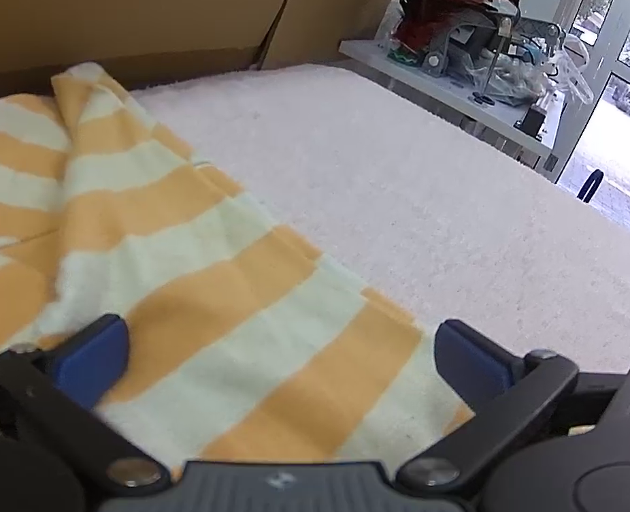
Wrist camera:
Input: Where in the image do you see a pale fleece-covered table, and how far from the camera (in cm)? If it isn't there, say "none".
Output: (440,183), 35.3 centimeters
Input: hey which is further back, the spot at pixel (32,278) or the spot at pixel (370,284)
Output: It's the spot at pixel (370,284).
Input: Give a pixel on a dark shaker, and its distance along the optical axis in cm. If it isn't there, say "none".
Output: none
Input: Estimate the true distance between the spot at pixel (428,128) and the spot at pixel (338,246).
Output: 24.9 centimeters
